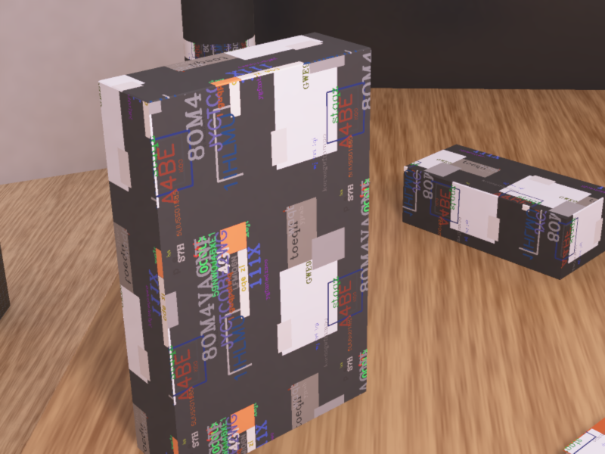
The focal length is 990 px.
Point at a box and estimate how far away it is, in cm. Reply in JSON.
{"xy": [241, 239], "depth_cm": 65.6}
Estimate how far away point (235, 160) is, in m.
0.63
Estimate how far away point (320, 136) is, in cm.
67.2
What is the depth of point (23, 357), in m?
2.38
